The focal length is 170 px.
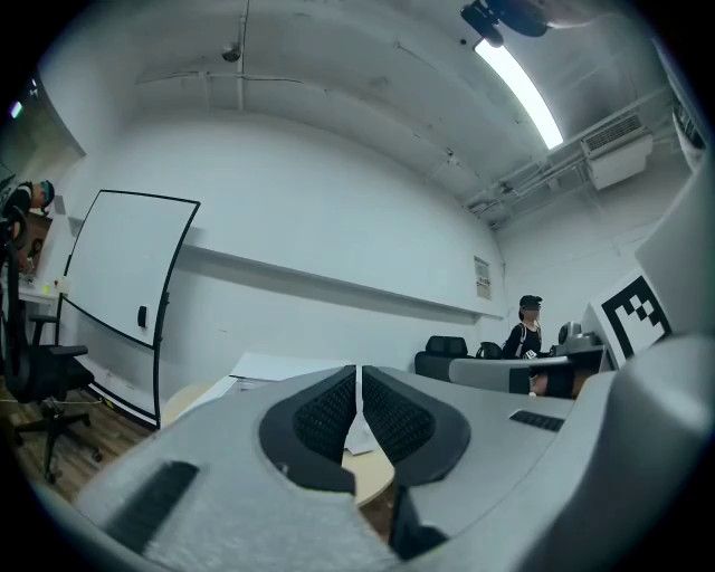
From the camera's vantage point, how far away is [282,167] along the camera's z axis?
1152 millimetres

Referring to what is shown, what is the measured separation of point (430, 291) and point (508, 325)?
203.1 centimetres

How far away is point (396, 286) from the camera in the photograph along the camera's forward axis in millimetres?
1360

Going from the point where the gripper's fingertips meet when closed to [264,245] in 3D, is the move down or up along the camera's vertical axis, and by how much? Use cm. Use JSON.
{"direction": "up", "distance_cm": 31.1}

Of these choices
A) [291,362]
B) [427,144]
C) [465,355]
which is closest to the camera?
[291,362]

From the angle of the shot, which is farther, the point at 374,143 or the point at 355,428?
the point at 374,143

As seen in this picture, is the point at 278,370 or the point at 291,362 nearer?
the point at 278,370

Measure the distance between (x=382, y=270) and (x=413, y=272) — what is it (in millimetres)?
337

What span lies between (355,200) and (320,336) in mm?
1149

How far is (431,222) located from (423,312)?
989 millimetres

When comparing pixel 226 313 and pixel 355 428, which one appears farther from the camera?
pixel 226 313

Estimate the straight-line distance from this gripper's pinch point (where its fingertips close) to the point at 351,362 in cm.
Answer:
122.3

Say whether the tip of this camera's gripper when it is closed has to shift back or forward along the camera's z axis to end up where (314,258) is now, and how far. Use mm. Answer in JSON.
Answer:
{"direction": "forward", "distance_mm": 1023}

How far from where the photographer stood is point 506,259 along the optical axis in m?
2.354

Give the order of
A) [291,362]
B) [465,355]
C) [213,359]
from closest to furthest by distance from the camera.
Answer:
[291,362] → [213,359] → [465,355]

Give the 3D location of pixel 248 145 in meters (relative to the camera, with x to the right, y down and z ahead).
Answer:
(-0.944, -1.203, 1.060)

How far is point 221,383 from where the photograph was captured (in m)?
0.268

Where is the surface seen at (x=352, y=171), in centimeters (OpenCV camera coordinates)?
(-4.8, -107.1, 142.2)

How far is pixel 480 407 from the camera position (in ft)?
0.164

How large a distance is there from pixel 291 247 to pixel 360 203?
717mm

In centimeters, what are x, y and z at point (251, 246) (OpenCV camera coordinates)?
(-68.7, -24.8, 97.9)

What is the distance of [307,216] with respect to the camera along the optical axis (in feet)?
3.835

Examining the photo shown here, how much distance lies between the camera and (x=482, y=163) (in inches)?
57.76

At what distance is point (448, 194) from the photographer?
2047 millimetres

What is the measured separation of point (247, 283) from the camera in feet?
3.404

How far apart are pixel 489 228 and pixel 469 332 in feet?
6.454

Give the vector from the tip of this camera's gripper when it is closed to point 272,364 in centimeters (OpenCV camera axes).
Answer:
(-28.3, 20.6, 36.9)
